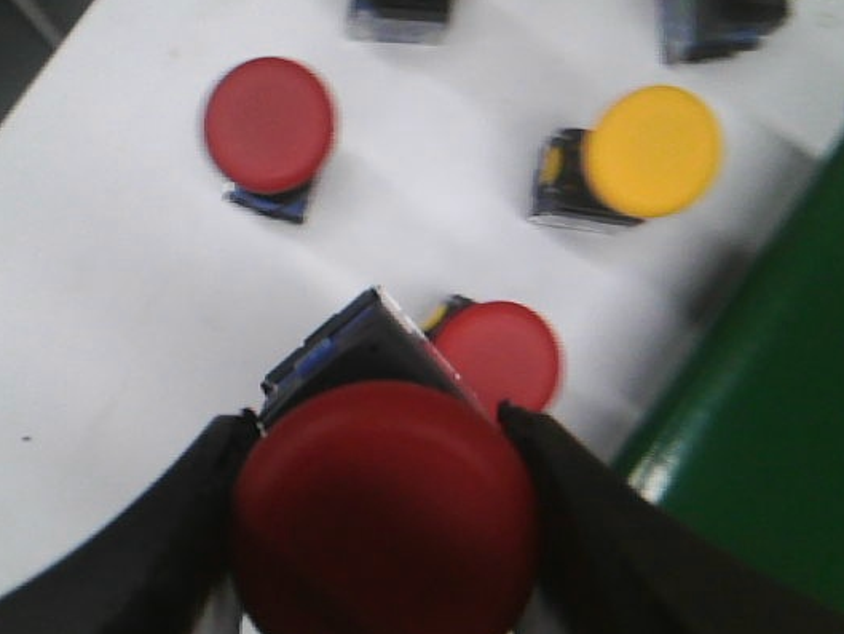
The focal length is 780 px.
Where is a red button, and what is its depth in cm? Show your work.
Position in the image: (268, 115)
Edges: (235, 183), (302, 66)
Size in pixels = sqrt((302 - 235)**2 + (183 - 66)**2) = 135 px
True size ~ 3.7 cm
Distance from the camera = focal length * true size / size in pixels = 780 * 3.7 / 135 = 21.4 cm
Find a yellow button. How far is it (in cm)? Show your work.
Position in the image: (651, 154)
Edges: (604, 202), (703, 103)
Size in pixels = sqrt((703 - 604)**2 + (202 - 103)**2) = 140 px
True size ~ 3.9 cm
Distance from the camera = focal length * true size / size in pixels = 780 * 3.9 / 140 = 21.7 cm
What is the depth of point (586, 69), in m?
0.299
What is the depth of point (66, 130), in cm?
28.9
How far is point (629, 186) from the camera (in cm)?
22.2
